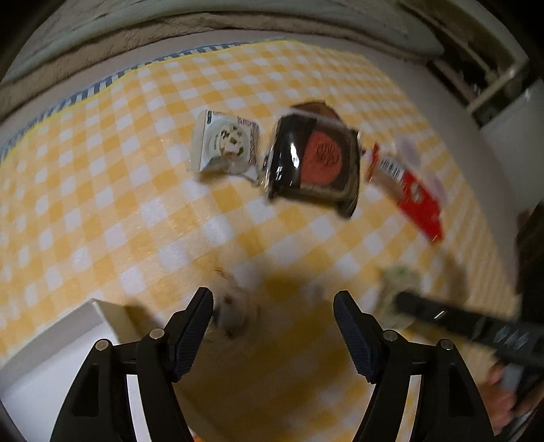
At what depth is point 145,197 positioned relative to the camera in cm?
10.7

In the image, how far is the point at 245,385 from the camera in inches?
3.73

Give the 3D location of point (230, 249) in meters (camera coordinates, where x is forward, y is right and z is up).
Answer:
(0.112, -0.022, -0.006)

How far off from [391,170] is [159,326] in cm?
20.5

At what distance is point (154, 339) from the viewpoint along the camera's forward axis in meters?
0.07

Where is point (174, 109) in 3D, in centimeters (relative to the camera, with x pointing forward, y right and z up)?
(12.4, -7.2, 9.4)

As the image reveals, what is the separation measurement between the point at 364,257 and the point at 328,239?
0.095 ft

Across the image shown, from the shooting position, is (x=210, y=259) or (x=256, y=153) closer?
(x=210, y=259)

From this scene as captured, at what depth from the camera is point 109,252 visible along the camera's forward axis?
9.4 cm

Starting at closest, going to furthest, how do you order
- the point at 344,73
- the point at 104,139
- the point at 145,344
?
the point at 145,344
the point at 104,139
the point at 344,73

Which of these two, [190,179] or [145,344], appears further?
[190,179]

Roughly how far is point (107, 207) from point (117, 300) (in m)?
0.06

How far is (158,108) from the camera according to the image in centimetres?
12.2

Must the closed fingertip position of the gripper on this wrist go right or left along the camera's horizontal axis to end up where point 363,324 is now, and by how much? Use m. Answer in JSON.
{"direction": "right", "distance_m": 0.039}

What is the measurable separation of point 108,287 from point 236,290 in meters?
0.07

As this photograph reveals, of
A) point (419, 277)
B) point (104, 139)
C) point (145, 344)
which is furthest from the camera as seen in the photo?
point (419, 277)

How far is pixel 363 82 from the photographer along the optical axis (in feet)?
0.65

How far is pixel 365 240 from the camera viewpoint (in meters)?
0.13

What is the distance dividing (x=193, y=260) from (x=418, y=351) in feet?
0.38

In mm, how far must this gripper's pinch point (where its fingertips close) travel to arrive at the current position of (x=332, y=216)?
62

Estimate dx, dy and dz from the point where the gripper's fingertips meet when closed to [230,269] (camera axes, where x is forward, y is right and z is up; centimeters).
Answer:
(-2.1, -2.1, 1.8)

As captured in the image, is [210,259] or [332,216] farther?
[332,216]

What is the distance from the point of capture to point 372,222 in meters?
0.14

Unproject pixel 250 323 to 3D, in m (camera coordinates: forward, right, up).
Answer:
(0.105, -0.011, -0.046)

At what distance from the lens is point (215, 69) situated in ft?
0.46

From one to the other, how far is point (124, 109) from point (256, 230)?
0.15 meters

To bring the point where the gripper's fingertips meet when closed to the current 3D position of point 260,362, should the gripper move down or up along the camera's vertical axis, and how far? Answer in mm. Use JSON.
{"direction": "down", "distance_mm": 33}
